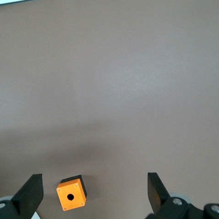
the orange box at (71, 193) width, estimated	3.3 inches
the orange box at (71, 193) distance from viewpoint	21.6 inches
